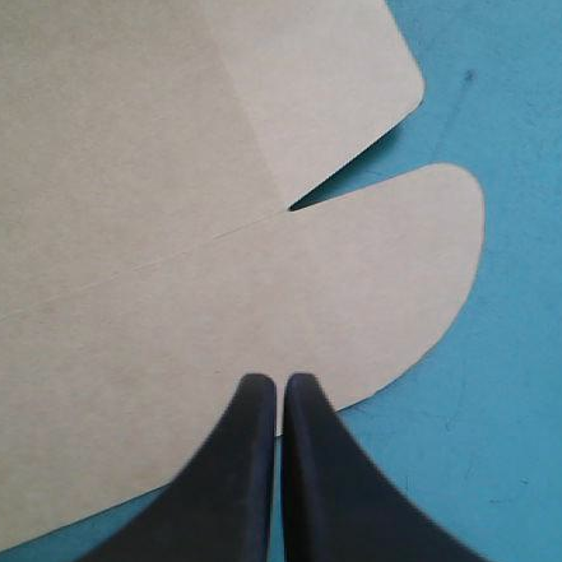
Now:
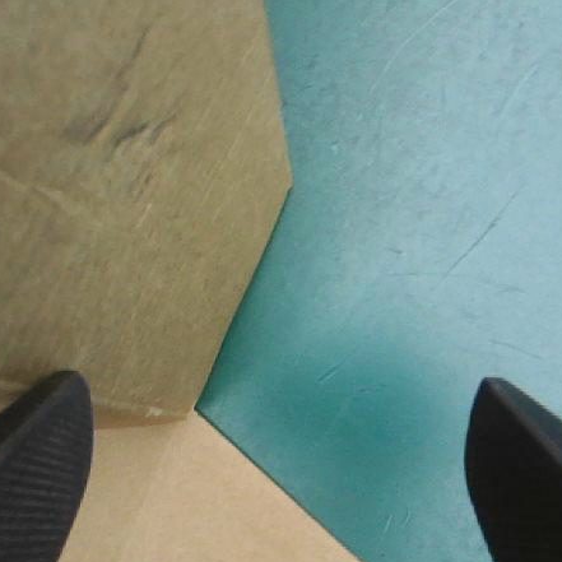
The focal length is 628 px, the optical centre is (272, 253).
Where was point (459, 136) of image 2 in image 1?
[329, 51]
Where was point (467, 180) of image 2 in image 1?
[337, 76]
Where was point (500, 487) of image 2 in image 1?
on the gripper
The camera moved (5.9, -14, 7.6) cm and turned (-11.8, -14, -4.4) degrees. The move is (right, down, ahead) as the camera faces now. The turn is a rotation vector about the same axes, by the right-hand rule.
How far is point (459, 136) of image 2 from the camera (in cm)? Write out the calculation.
Match in image 1: (329, 51)
Lens distortion: small
With the camera's turn undone = (329, 51) rotated by (11.8, 14, 4.4) degrees = (529, -110)
Disparity in y = -110 − 136 = -246 px
Pixels from centre = -110 − 253 = -363 px
Depth = (focal length × move down − pixels from centre × move ahead) ÷ disparity = (628 × (-14) − (-363) × 7.6) ÷ (-246) = (-8792 − (-2758.8)) ÷ (-246) = -6033.2 ÷ (-246) = 24.5 cm
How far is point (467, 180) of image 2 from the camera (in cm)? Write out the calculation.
Match in image 1: (337, 76)
Lens distortion: small
With the camera's turn undone = (337, 76) rotated by (11.8, 14, 4.4) degrees = (535, -79)
Disparity in y = -79 − 180 = -259 px
Pixels from centre = -79 − 253 = -332 px
Depth = (focal length × move down − pixels from centre × move ahead) ÷ disparity = (628 × (-14) − (-332) × 7.6) ÷ (-259) = (-8792 − (-2523.2)) ÷ (-259) = -6268.8 ÷ (-259) = 24.2 cm
